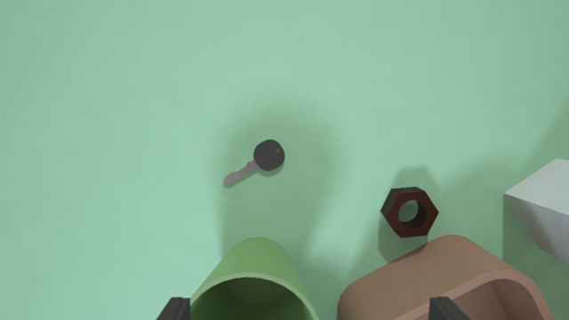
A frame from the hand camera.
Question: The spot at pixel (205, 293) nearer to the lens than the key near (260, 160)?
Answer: yes

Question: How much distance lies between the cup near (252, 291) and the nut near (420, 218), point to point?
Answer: about 6.3 inches

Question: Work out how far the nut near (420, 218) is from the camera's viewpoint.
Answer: about 12.6 inches

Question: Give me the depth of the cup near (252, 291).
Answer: about 13.0 inches

